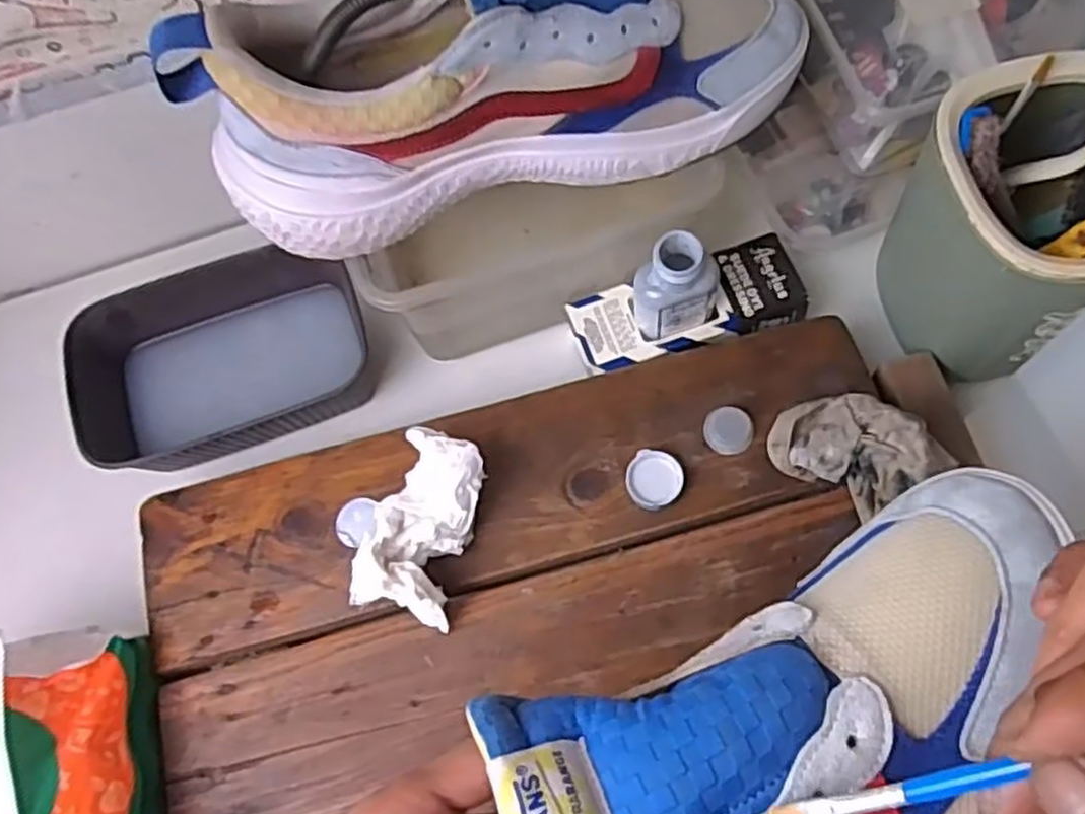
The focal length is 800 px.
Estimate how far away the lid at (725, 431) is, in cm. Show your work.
Endpoints: (702, 431), (754, 431)
Physical span: about 2.9 cm
Apparent span = 754 - 702 = 52 px
Depth = focal length * physical span / apparent span = 800 * 2.9 / 52 = 44.6 cm
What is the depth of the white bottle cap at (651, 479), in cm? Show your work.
Endpoints: (653, 449), (653, 511)
Physical span: about 3.4 cm
Apparent span = 511 - 449 = 62 px
Depth = focal length * physical span / apparent span = 800 * 3.4 / 62 = 43.9 cm
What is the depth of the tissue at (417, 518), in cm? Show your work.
Endpoints: (441, 432), (396, 606)
Physical span: about 9.3 cm
Apparent span = sqrt((441 - 396)^2 + (606 - 432)^2) = 180 px
Depth = focal length * physical span / apparent span = 800 * 9.3 / 180 = 41.3 cm
